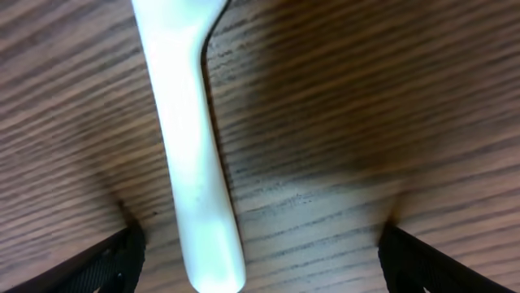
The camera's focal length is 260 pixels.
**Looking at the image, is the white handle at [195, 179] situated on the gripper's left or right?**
Left

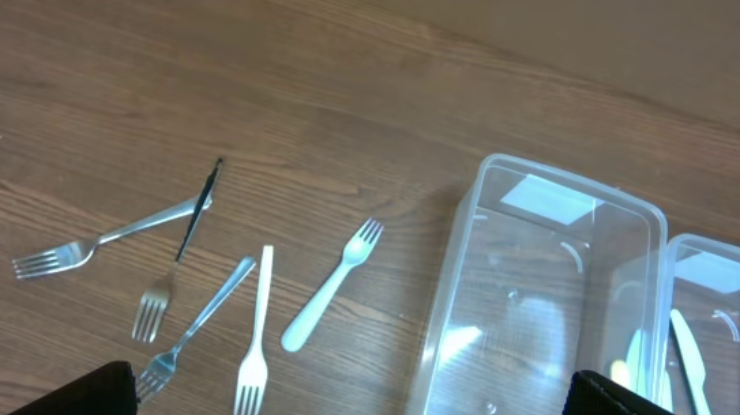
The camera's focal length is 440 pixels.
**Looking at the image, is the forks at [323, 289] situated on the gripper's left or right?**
Left

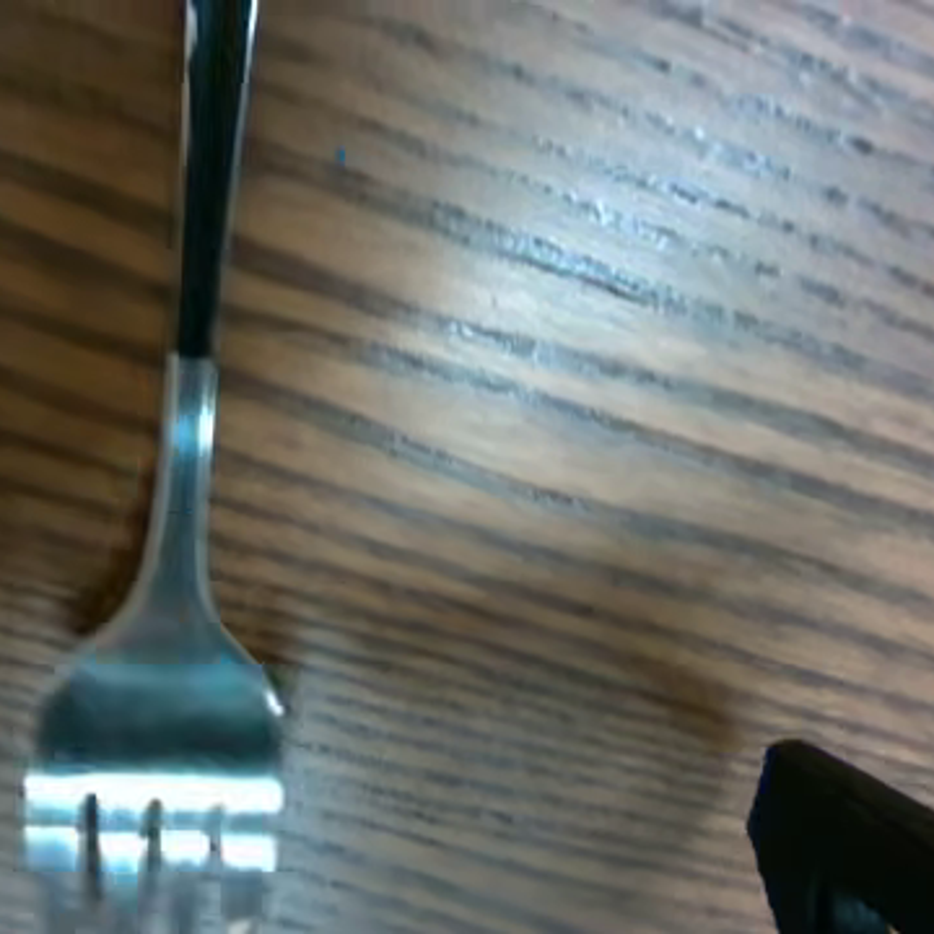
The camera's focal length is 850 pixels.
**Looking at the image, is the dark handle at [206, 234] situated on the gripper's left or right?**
Left

